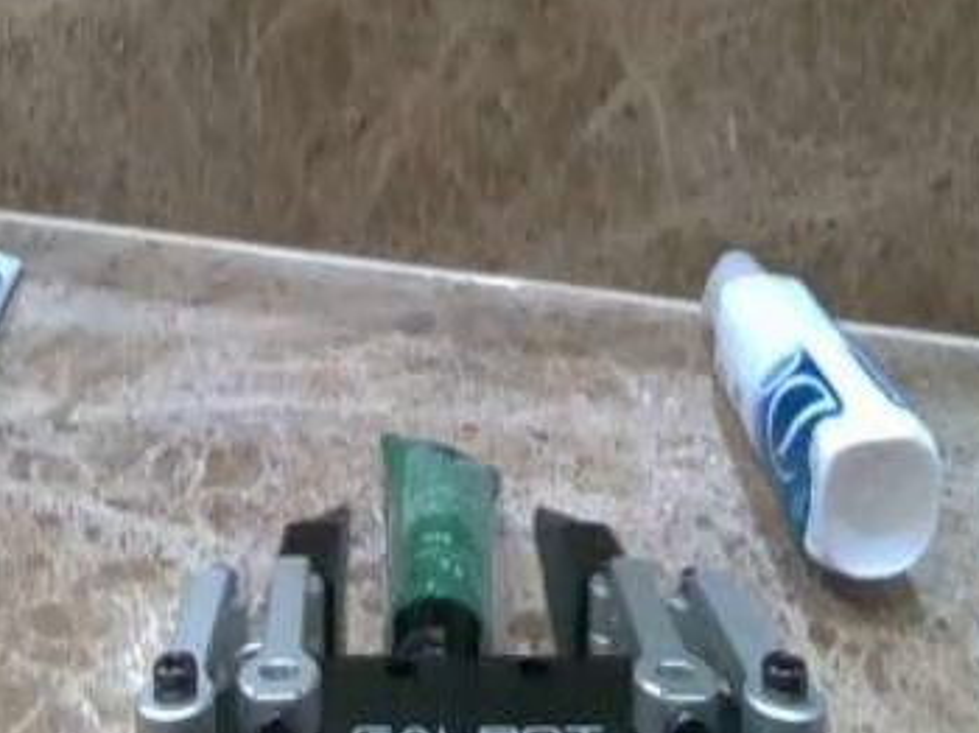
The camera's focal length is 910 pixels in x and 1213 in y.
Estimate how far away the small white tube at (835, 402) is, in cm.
23.8
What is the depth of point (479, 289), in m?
0.385
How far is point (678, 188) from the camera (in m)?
0.371
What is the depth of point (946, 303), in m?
0.367
